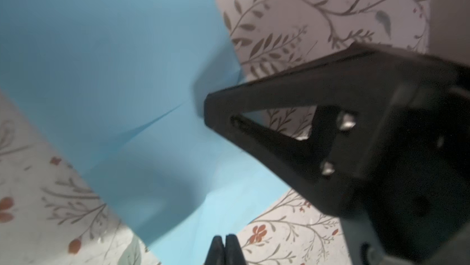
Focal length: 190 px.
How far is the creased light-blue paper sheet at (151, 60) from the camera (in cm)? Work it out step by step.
Real span ≈ 10.1 cm
Endpoints: (58, 150), (214, 2)
Span in pixels = sqrt((214 - 58)^2 + (150 - 2)^2) = 215 px
Depth = focal length * real span / span in pixels = 190 * 10.1 / 215 = 8.9 cm
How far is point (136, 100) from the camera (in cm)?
9.4
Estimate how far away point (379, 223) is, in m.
0.066
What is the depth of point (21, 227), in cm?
8.7
